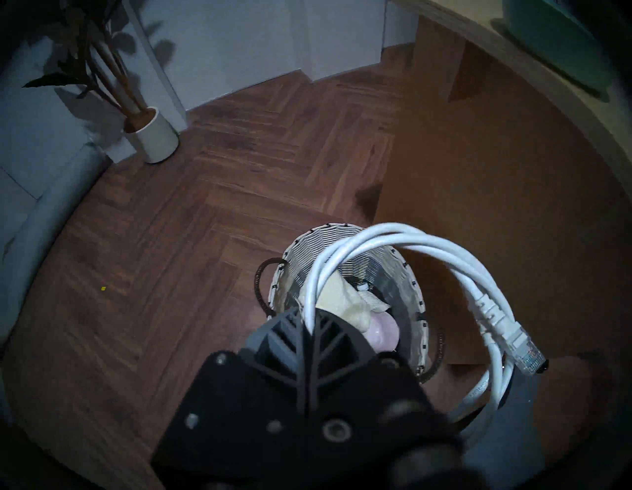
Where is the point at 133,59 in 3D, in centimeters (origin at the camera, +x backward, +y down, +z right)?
(-88.7, -85.4, -82.7)

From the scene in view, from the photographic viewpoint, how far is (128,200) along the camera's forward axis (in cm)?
110.1

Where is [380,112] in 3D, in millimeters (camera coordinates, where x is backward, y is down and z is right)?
(-1185, -677, 358)

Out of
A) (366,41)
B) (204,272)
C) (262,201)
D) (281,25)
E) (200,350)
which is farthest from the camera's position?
(366,41)

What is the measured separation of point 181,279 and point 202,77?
1192 millimetres

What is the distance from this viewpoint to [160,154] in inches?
45.53

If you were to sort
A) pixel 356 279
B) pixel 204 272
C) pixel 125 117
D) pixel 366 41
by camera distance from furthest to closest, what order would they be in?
pixel 366 41
pixel 125 117
pixel 204 272
pixel 356 279

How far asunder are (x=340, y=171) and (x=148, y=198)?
0.92m

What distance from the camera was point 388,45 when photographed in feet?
5.00

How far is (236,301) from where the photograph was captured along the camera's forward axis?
2.680ft

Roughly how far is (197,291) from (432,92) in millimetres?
884

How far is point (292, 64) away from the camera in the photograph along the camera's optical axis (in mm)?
1419

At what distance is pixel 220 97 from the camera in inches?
55.34

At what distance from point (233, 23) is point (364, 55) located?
0.80 m

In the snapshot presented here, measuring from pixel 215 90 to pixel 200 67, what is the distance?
0.17 m

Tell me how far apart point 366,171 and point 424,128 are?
2.225 ft

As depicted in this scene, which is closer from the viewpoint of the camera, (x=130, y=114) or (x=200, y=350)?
(x=200, y=350)

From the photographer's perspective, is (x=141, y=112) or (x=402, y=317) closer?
(x=402, y=317)

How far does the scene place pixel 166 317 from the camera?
81.6 centimetres

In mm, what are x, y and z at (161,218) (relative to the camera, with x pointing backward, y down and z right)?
(-1017, -110, -668)

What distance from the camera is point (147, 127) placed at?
101.0cm

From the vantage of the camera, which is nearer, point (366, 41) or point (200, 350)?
point (200, 350)

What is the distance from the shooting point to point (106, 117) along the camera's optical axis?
1.03 meters
